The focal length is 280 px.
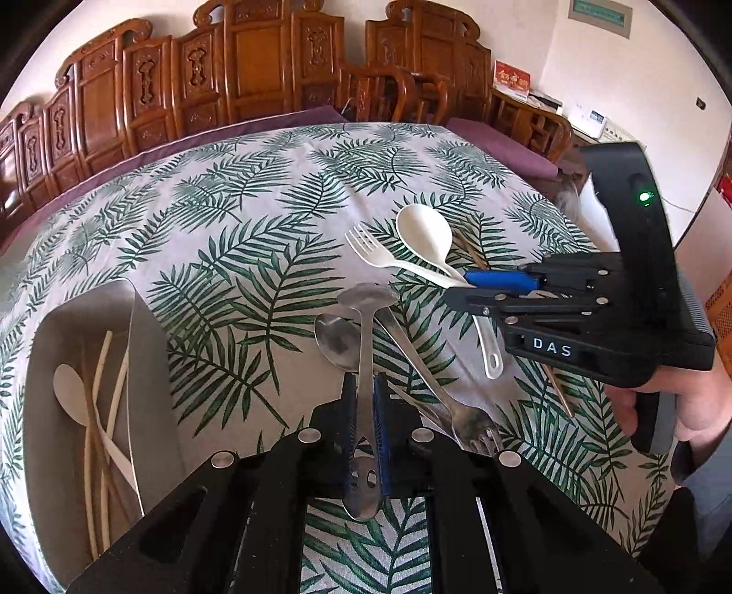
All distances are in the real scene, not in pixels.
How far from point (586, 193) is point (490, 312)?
1.803 m

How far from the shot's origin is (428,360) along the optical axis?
186 millimetres

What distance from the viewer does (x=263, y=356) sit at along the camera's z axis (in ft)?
0.578

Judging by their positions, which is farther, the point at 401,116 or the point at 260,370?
the point at 401,116

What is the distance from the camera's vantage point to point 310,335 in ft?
0.621

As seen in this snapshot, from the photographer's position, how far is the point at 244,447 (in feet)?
0.456

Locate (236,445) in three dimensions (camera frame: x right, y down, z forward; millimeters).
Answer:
(-75, 79, 139)

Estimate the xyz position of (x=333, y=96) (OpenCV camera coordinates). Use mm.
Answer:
(-130, -876, 898)

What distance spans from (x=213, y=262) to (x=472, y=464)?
24.4 centimetres

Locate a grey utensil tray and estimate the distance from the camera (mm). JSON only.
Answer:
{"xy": [150, 357], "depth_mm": 133}

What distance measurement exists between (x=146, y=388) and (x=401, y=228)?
22.6 centimetres

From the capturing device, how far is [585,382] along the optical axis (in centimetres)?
18.3

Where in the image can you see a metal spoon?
(367, 365)

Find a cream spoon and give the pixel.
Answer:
[73,392]

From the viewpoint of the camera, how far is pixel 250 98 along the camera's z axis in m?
0.782

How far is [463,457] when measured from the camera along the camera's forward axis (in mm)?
70

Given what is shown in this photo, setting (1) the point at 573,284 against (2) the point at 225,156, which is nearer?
(1) the point at 573,284

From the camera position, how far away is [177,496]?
48mm

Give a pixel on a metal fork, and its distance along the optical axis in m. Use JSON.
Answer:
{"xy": [458, 411], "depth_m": 0.159}

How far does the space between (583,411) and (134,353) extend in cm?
31.2

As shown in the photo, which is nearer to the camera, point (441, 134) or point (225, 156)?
point (225, 156)
